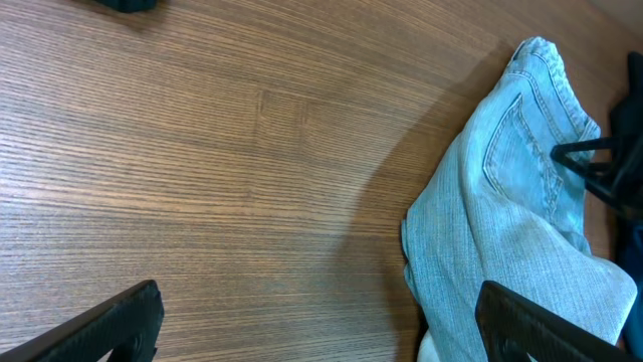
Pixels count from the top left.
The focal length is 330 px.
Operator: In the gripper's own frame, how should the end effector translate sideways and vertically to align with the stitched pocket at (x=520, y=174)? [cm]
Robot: To line the gripper up with the stitched pocket at (x=520, y=174) in its own frame, it should move 20.2 cm right and 6.6 cm down.
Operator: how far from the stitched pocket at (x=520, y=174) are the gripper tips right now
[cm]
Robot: It measures 31.2 cm.
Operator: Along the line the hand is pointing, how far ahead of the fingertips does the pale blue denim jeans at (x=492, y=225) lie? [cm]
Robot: 12.7 cm more.
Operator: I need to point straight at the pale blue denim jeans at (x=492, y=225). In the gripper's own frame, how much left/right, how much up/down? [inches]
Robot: The gripper should go 4.9 in right and 2.4 in down.
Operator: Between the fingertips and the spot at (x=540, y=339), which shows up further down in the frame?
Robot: In the frame, the spot at (x=540, y=339) appears further down.
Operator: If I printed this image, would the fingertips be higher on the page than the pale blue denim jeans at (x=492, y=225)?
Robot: No.
